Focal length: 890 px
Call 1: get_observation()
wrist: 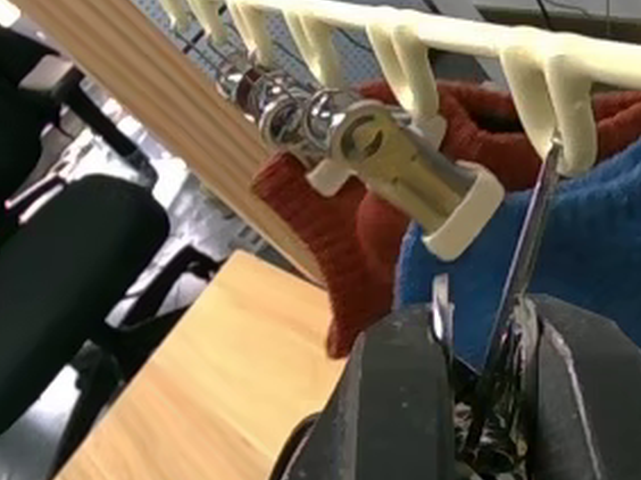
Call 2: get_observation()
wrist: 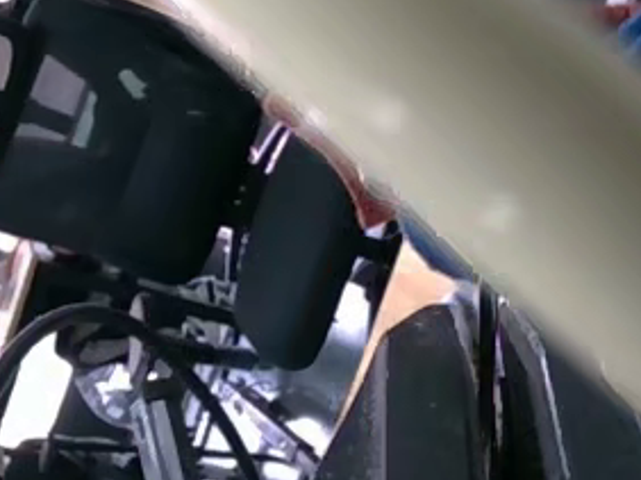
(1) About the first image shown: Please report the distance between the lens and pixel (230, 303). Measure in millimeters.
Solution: 669mm
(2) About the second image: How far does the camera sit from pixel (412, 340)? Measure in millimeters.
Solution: 80mm
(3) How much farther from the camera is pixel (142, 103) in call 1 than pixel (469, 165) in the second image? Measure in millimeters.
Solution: 467mm
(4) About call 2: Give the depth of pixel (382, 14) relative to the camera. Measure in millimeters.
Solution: 61mm
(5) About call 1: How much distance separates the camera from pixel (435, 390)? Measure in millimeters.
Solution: 76mm
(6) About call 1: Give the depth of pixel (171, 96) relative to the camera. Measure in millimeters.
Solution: 528mm
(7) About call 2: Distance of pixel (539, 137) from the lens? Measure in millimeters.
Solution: 59mm
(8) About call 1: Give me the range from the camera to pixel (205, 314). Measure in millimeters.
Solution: 687mm
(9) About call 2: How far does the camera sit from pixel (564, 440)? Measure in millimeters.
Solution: 68mm
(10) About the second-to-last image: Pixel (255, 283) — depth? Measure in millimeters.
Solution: 665mm
